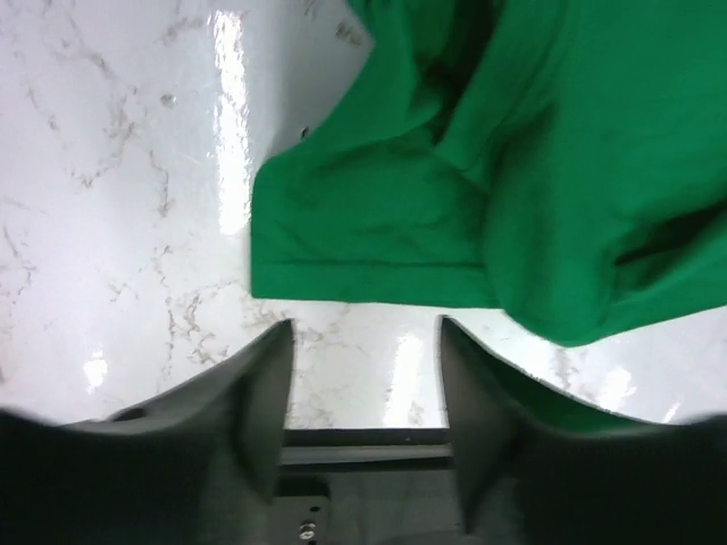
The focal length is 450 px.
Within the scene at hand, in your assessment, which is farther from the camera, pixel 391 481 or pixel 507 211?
pixel 391 481

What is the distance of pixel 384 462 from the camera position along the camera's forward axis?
0.974 ft

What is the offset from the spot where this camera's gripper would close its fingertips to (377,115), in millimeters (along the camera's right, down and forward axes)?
(4, -74, 6)

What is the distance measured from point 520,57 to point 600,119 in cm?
5.0

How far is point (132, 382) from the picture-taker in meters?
0.240

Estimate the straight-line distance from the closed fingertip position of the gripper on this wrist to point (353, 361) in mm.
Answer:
105

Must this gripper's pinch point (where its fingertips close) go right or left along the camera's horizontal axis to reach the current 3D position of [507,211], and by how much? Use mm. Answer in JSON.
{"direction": "right", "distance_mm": 57}

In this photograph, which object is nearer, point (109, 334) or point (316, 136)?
point (316, 136)

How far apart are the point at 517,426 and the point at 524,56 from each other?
4.81 inches

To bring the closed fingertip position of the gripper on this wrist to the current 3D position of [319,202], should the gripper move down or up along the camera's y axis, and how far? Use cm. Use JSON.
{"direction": "up", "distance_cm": 5.0}

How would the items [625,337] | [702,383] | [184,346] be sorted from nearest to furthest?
[184,346] → [625,337] → [702,383]

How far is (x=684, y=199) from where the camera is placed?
20.0cm

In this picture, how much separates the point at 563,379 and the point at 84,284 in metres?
0.271

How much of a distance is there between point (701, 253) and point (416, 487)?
0.226 meters

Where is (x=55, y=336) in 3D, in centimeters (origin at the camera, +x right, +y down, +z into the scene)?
(-15.8, 3.1, 22.1)

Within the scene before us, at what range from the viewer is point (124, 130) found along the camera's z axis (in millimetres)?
177

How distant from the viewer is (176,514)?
6.4 centimetres

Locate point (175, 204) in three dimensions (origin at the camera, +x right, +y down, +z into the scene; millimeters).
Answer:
(-85, -30, 194)

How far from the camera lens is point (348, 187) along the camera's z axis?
0.194 metres

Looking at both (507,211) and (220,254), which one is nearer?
(507,211)

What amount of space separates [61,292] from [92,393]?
65 mm

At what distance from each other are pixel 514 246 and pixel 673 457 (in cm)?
15.4

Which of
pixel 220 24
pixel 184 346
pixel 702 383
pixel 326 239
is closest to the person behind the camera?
pixel 220 24

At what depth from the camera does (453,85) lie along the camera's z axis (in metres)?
0.164

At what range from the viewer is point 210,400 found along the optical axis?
8.2 centimetres

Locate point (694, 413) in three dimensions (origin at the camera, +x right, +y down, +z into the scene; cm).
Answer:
(22.5, 9.7, 30.5)

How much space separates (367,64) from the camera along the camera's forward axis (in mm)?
151
